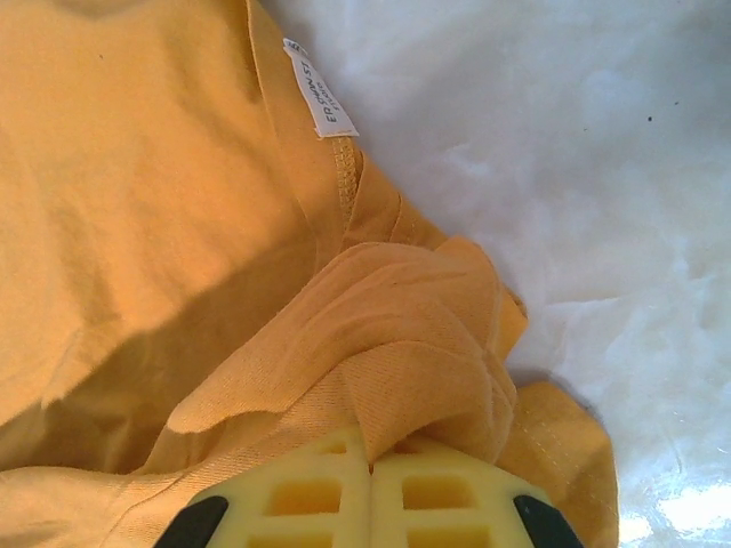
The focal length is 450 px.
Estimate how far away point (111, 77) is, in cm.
19.2
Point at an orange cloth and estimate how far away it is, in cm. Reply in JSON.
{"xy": [224, 293], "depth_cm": 19.9}
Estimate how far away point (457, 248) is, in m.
0.157
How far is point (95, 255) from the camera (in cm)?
21.5
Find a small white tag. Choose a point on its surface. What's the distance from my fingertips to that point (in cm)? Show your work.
Where the fingertips would meet: pixel (368, 448), depth ≈ 9.3 cm
Small white tag: pixel (334, 122), depth ≈ 16.3 cm
Ahead = object depth − fingertip depth = 16.3 − 9.3 = 7.0 cm
Right of the fingertips ≈ -1.2 cm
Down from the fingertips ≈ -9.2 cm
Total distance = √(ahead² + right² + down²) = √(7.0² + (-1.2)² + (-9.2)²) = 11.6 cm
